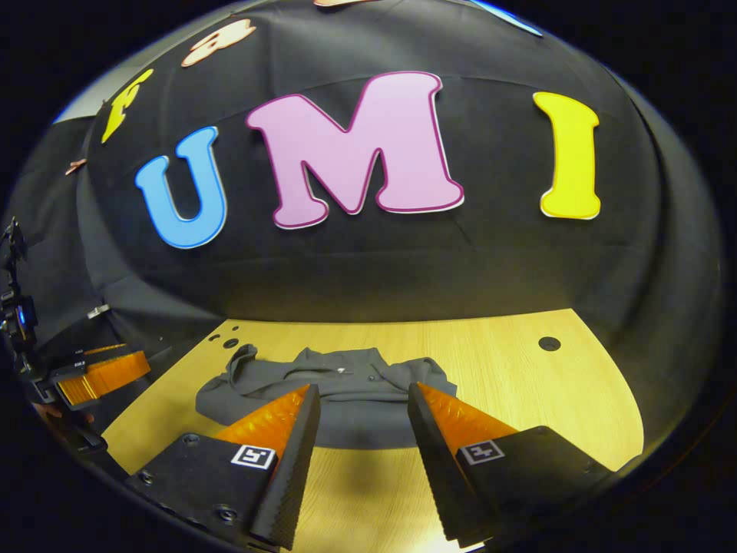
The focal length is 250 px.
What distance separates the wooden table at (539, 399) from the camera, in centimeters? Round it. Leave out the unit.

29

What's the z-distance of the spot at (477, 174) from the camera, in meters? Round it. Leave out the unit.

0.36

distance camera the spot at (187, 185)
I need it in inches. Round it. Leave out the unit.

16

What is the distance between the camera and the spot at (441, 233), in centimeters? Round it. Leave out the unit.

44

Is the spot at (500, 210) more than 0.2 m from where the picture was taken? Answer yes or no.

Yes.

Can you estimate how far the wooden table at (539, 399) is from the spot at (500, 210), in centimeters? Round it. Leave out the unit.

39

